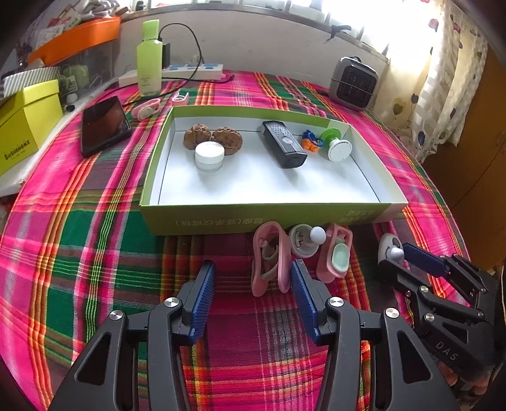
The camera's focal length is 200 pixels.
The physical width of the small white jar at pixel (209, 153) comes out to 2.6 cm.
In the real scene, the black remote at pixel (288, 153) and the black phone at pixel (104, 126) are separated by 24.6 cm, point to point.
